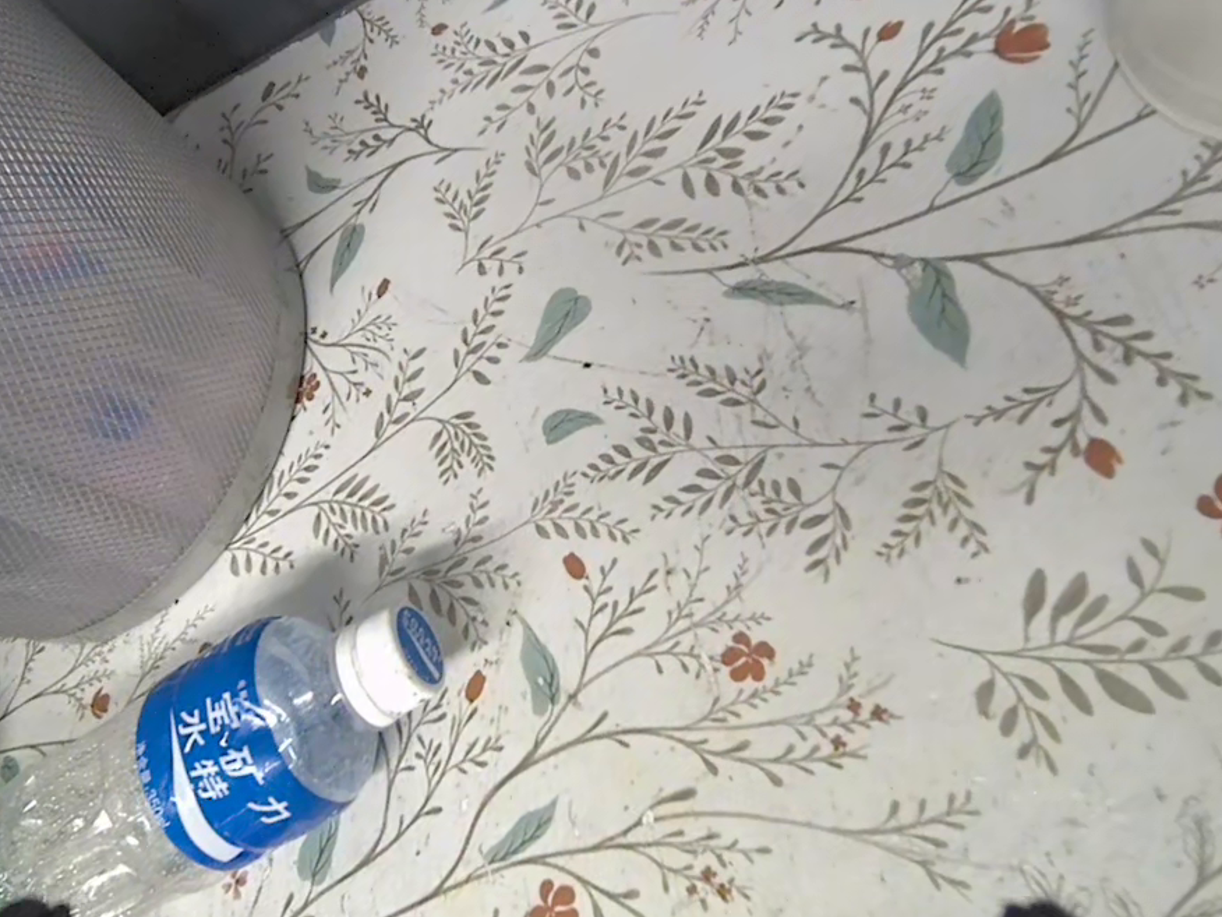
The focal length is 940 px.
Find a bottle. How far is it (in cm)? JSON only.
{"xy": [225, 766], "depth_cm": 27.5}
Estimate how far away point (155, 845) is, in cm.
34.4
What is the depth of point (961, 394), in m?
0.27
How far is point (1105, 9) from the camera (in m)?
0.29
